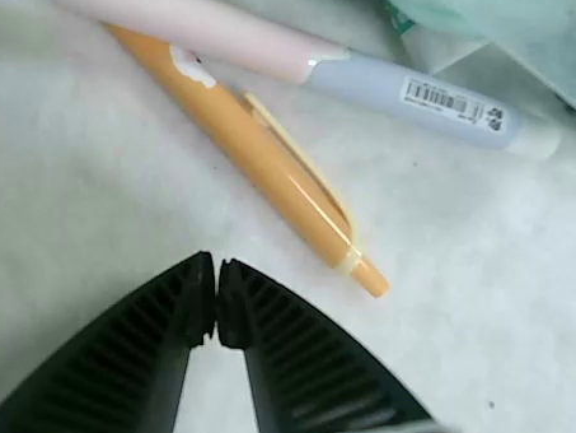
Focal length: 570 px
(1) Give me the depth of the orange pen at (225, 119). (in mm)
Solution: ~129mm.
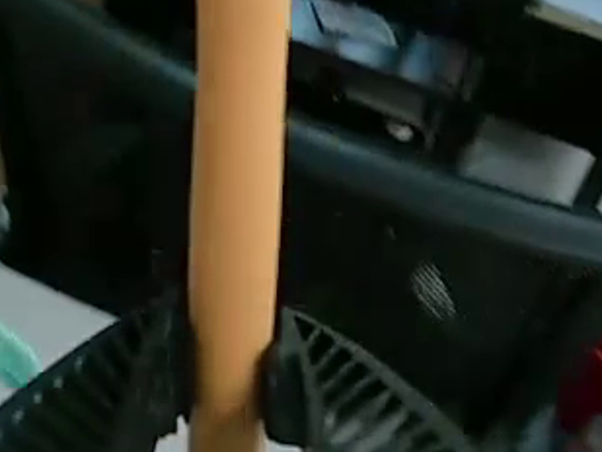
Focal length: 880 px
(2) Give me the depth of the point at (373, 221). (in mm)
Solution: ~519mm.
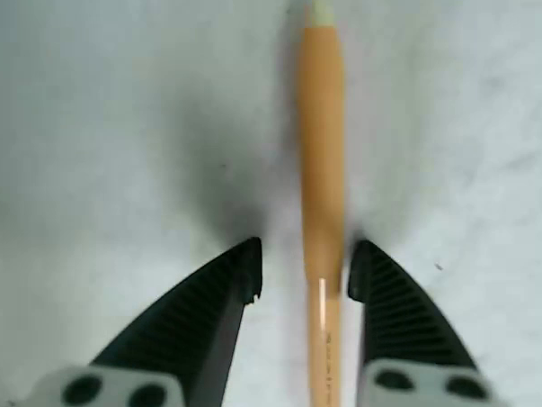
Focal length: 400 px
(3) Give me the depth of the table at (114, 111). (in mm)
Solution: ~123mm.
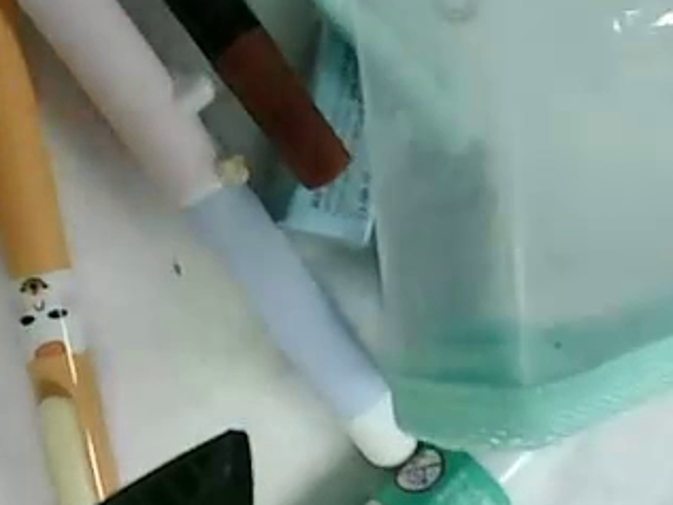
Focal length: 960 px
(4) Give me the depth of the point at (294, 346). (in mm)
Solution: ~161mm.
